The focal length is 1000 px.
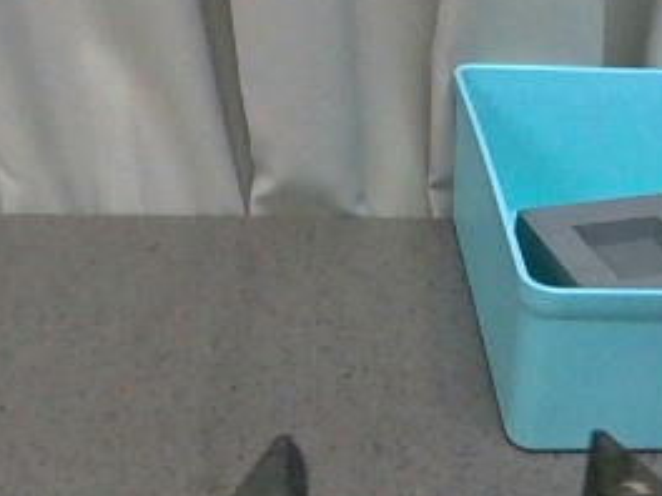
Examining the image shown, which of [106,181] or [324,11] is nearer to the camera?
[324,11]

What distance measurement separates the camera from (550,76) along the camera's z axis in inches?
24.36

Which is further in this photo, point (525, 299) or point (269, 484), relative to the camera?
point (525, 299)

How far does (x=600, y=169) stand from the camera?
0.652 m

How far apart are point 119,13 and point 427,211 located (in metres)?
0.240

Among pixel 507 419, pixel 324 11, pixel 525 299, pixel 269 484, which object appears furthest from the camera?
pixel 324 11

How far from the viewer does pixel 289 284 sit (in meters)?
0.596

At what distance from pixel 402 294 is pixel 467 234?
2.05 inches

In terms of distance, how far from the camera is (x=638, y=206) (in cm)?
51.5

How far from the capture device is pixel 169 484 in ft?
1.493

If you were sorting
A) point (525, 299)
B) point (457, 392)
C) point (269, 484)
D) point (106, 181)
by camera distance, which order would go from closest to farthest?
point (269, 484), point (525, 299), point (457, 392), point (106, 181)

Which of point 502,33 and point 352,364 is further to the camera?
point 502,33

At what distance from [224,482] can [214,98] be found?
0.255 meters

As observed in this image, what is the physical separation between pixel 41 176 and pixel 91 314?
0.128m

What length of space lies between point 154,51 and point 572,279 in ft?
0.947

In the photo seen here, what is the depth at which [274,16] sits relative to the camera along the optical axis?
566 millimetres

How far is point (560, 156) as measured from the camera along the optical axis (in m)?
0.647

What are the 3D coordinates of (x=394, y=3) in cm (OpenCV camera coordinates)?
(3.9, -14.7, 60.8)

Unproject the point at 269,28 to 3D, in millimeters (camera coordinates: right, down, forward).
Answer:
(-35, -123, 569)

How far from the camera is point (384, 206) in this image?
0.672 m

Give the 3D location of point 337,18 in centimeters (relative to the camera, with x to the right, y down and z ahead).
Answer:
(0.4, -13.3, 58.5)

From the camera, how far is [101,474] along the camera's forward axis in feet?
1.505

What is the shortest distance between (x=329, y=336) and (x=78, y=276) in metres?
0.159
